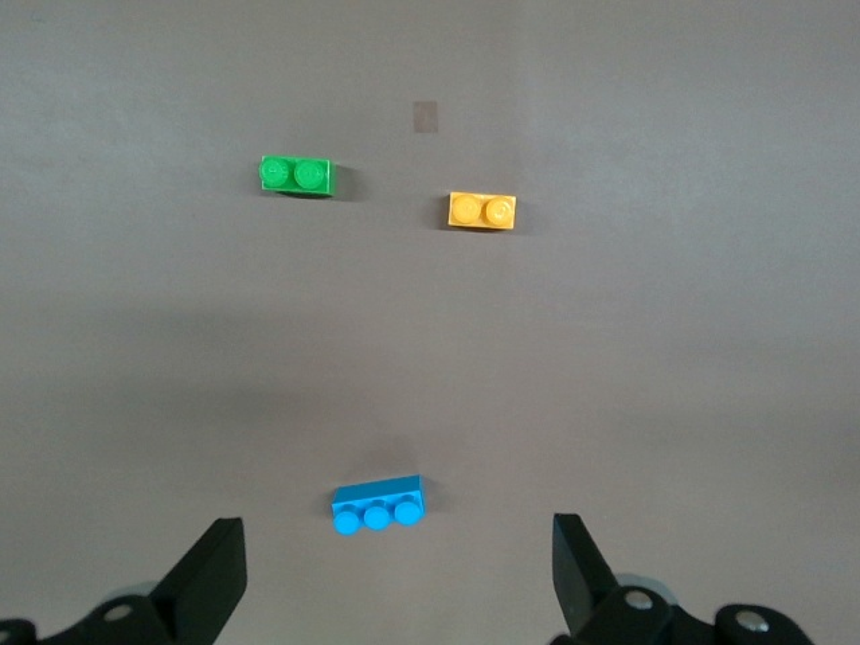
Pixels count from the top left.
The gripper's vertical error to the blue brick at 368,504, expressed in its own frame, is 0.158 metres down.
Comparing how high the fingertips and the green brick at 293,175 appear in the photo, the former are lower.
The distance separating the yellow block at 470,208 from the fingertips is 0.371 metres.
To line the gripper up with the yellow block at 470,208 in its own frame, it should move 0.044 metres to the right and 0.145 metres up.
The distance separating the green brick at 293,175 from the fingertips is 0.396 metres.
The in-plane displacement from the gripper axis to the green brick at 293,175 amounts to 0.121 metres to the left and 0.175 metres up.
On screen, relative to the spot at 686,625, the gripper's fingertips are higher.
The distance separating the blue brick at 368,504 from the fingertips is 0.411 metres.
